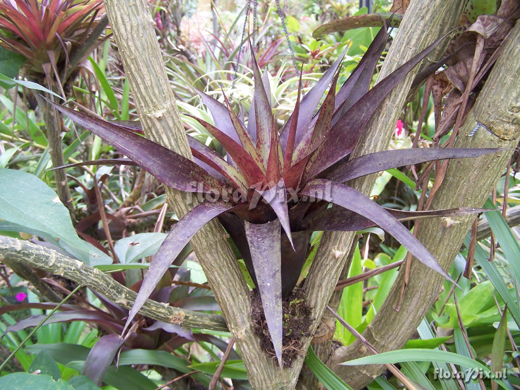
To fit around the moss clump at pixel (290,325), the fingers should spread 8.1 centimetres.
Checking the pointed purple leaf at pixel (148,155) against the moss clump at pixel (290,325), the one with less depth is the pointed purple leaf.
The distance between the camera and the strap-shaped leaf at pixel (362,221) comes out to 46.7 centimetres.
